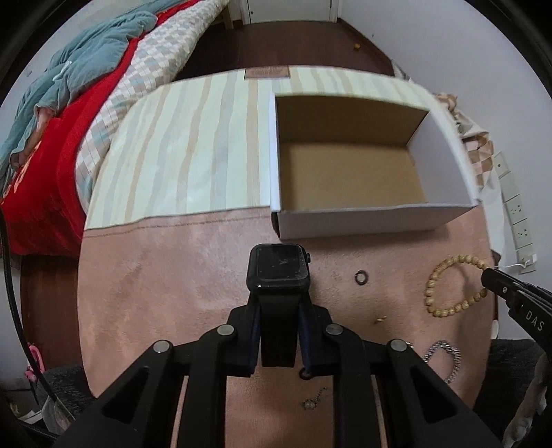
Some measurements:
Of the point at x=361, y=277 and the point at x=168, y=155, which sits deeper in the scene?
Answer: the point at x=168, y=155
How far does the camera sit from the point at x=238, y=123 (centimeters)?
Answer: 24.3 cm
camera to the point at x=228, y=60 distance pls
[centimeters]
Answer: 101.3 cm
